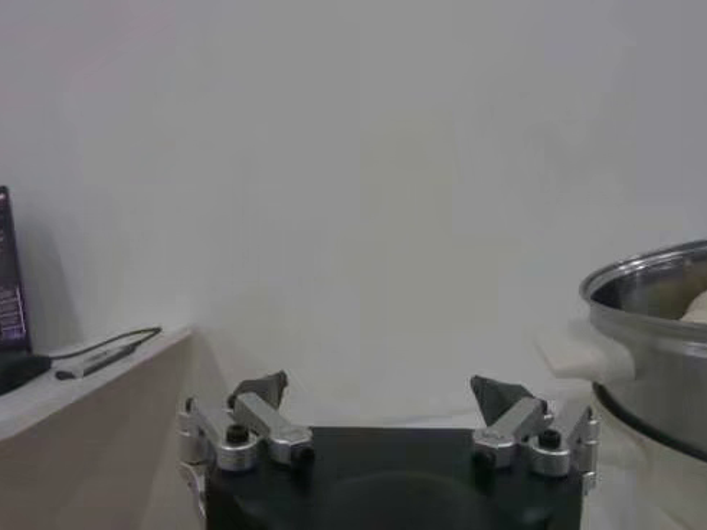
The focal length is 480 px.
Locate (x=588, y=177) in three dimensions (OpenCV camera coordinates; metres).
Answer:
(0.312, -0.116, 0.621)

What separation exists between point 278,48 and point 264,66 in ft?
0.107

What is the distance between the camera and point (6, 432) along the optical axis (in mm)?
408

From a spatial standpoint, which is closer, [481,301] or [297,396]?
[481,301]

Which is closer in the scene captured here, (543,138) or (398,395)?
(543,138)

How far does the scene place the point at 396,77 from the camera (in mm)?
646

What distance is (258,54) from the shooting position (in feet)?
2.206

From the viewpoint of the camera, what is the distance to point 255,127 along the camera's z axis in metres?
0.685

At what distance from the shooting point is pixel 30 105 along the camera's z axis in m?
0.740

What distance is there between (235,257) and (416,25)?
413 millimetres

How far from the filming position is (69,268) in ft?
2.489

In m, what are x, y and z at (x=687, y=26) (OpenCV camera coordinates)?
(0.420, -0.299, 0.582)

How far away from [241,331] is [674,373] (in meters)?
0.589

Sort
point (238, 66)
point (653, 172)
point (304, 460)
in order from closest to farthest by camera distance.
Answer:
point (304, 460), point (653, 172), point (238, 66)

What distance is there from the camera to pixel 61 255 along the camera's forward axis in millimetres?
759

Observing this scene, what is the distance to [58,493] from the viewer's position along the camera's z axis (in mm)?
818

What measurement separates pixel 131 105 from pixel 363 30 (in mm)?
361

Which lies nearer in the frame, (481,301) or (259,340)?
(481,301)

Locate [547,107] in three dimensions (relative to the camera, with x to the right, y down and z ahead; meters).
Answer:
(0.257, -0.208, 0.619)

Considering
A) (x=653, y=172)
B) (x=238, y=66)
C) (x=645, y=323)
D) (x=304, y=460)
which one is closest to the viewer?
(x=304, y=460)

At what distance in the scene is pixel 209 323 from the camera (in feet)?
2.394

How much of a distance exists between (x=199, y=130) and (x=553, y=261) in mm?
538

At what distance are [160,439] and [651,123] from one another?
33.76 inches
